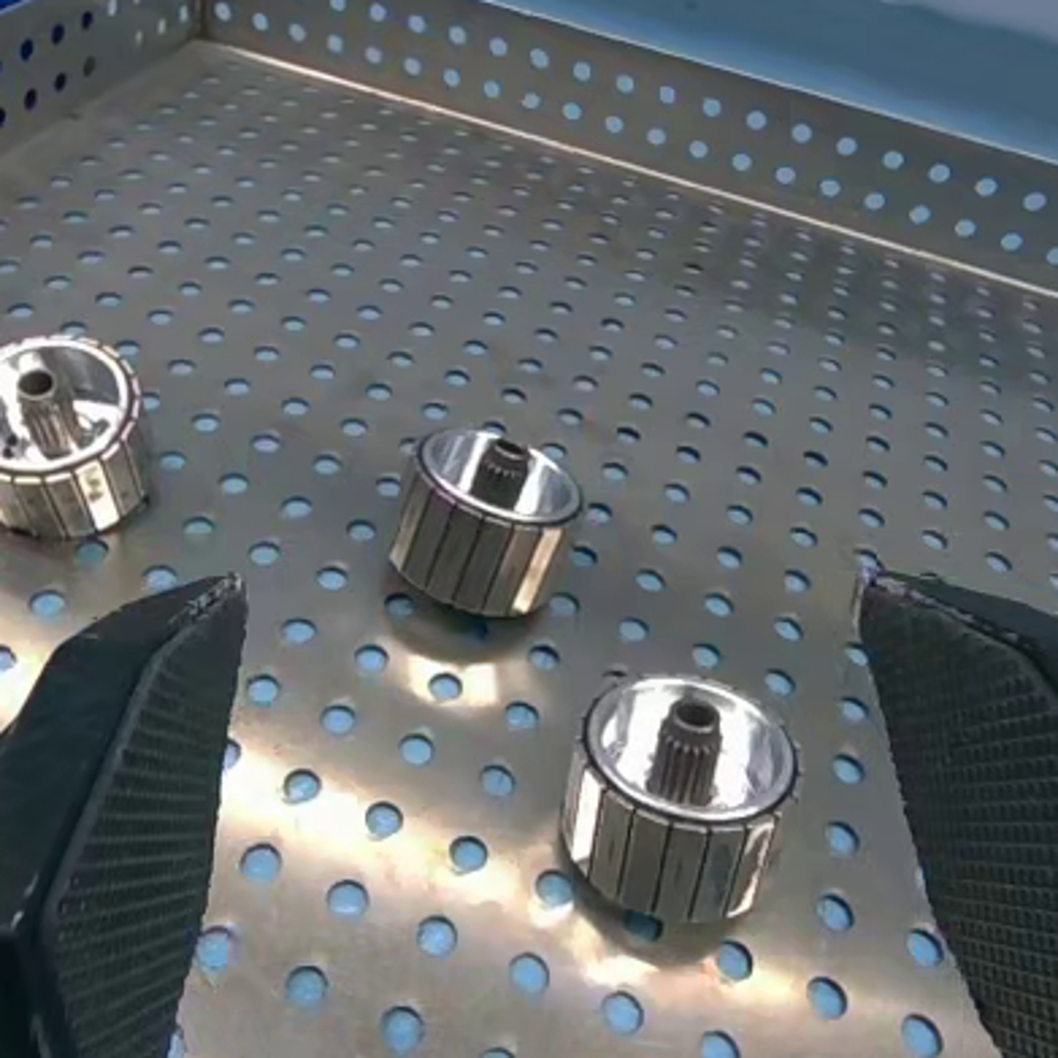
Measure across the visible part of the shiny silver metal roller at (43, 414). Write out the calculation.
Actual span ≈ 4.5 cm
Edges: (33, 338), (59, 536)
Span in the image = √((59 - 33)² + (536 - 338)²) = 200 px
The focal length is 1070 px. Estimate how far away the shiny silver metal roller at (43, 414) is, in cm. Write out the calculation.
Depth = focal length · actual span / span in the image = 1070 · 4.5 / 200 = 24.1 cm
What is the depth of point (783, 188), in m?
0.389
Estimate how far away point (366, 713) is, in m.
0.210
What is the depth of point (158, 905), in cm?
7.7
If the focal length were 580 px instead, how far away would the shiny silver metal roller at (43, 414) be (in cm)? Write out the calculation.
Depth = focal length · actual span / span in the image = 580 · 4.5 / 200 = 13.1 cm
